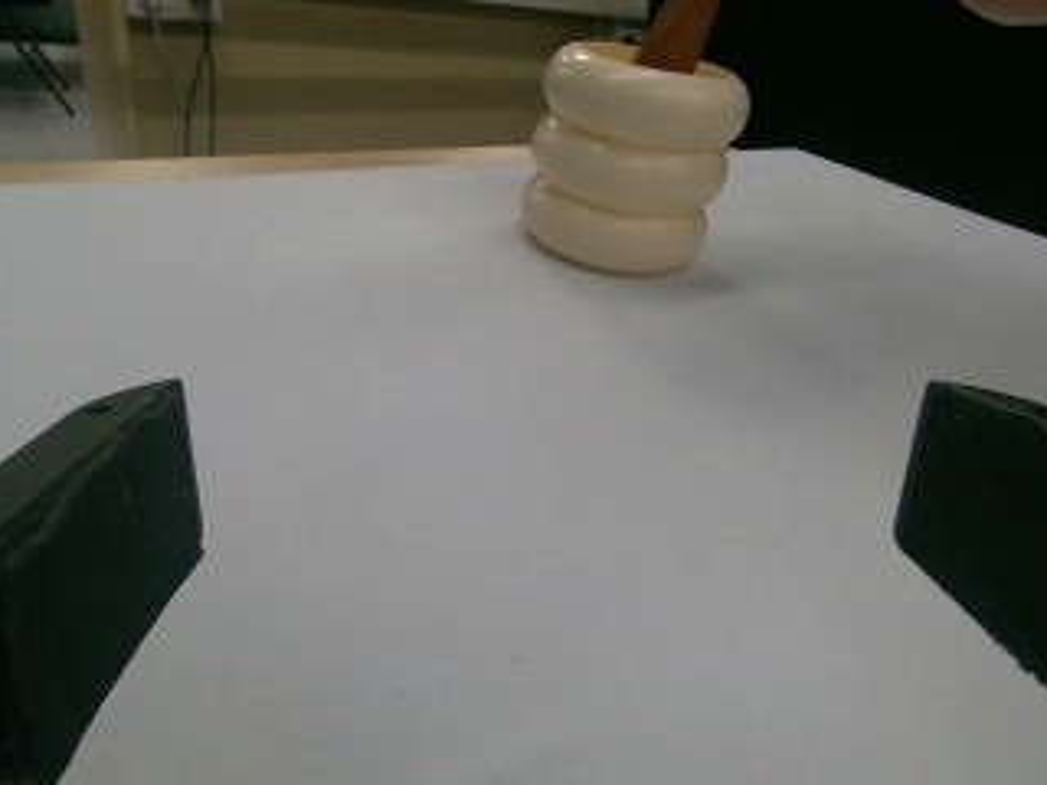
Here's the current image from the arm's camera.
I'm curious, is the cream holder @ <642, 125> narrower than 20 cm? (Y/N)

Y

the move from the cream holder @ <642, 125> to the wooden handle @ <675, 57> in camera left/right, up/down, forward/back? Answer in cm.

1.9 cm to the right, 3.8 cm up, 1.2 cm forward

